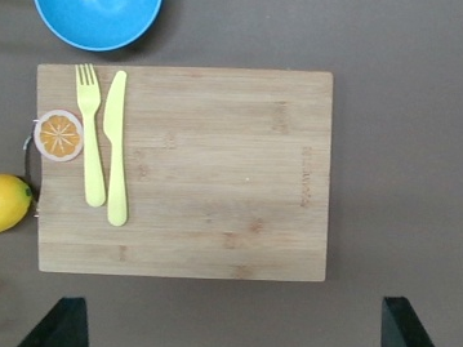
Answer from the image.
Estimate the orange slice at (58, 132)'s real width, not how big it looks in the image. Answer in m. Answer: Somewhere near 0.056 meters.
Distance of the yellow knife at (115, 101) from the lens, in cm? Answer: Looks like 55.3 centimeters.
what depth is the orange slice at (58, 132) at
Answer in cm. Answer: Roughly 55.5 centimeters.
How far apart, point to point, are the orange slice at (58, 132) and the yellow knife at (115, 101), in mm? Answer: About 73 millimeters apart.
